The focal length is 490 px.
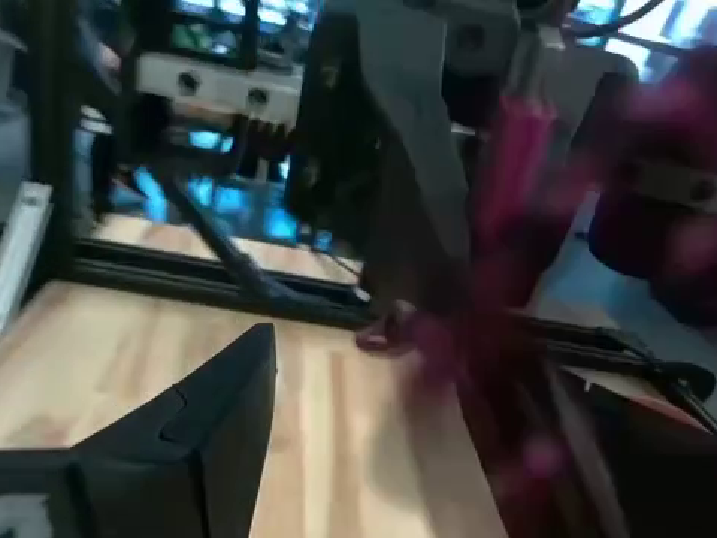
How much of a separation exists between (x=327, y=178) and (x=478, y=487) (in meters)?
0.365

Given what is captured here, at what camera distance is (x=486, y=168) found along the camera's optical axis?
8.1cm

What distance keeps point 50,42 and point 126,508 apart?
49.3 centimetres

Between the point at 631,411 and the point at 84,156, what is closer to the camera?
the point at 631,411

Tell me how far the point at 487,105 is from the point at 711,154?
59 mm

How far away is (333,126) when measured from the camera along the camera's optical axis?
0.385ft

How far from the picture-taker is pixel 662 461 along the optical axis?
52 millimetres

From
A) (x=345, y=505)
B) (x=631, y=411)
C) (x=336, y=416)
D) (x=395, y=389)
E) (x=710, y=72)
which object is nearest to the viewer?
(x=631, y=411)

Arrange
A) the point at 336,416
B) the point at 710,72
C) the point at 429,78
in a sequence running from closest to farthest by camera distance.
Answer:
the point at 429,78 → the point at 710,72 → the point at 336,416

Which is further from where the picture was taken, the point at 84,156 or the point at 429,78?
the point at 84,156

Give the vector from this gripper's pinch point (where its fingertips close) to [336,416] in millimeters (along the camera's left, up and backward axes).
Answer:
(24, -113, -327)

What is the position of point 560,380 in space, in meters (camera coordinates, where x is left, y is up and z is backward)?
(-0.032, -0.018, -0.079)

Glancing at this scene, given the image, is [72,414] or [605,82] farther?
[72,414]

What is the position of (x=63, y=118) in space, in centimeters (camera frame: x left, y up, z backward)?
(27.4, 13.9, -43.4)

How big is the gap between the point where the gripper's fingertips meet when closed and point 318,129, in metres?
0.054

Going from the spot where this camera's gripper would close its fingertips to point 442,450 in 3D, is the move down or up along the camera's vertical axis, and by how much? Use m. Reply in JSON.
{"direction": "down", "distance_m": 0.142}

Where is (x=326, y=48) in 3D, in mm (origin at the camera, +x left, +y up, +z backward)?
(7, 50, -110)

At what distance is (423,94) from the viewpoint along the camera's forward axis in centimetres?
9.5

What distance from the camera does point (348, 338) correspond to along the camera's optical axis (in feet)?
1.806

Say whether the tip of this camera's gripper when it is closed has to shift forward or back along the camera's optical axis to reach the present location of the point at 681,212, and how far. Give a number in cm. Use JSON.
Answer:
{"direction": "forward", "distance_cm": 3.0}

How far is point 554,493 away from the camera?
0.071 metres

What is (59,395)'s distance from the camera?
0.372 m

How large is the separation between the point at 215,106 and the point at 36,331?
40.0cm

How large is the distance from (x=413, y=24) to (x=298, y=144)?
0.038 meters

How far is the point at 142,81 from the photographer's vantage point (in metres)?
0.132

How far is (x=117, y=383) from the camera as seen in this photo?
0.400 m

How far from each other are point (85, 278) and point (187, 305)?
0.111 m
